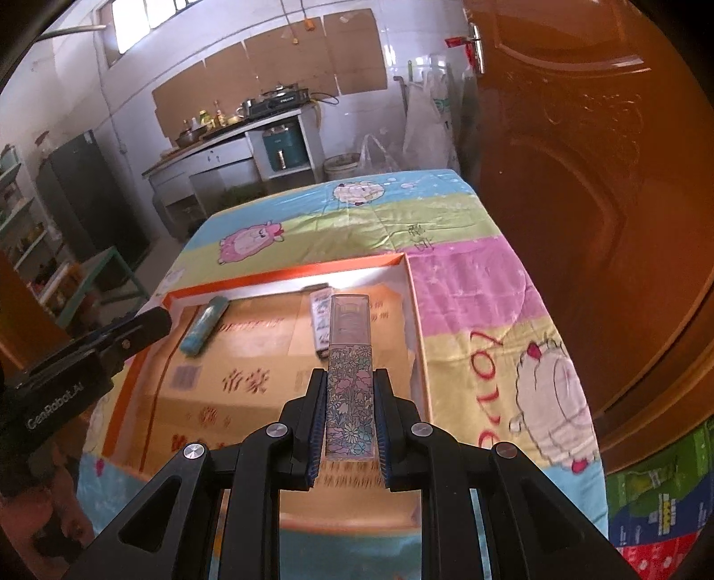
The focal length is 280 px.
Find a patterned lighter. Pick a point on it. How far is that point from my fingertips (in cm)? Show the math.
Where the fingertips would meet: pixel (354, 381), depth ≈ 12.9 cm
Patterned lighter: pixel (350, 397), depth ≈ 10.9 cm
Forward = object depth − fingertip depth = 10.9 − 12.9 = -2.0 cm
Right of the fingertips ≈ -0.2 cm
Down from the fingertips ≈ 0.1 cm
Straight-line distance = √(forward² + right² + down²) = √((-2.0)² + (-0.2)² + 0.1²) = 2.0 cm
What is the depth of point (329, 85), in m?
1.42
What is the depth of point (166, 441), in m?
0.19
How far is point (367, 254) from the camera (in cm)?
32.1
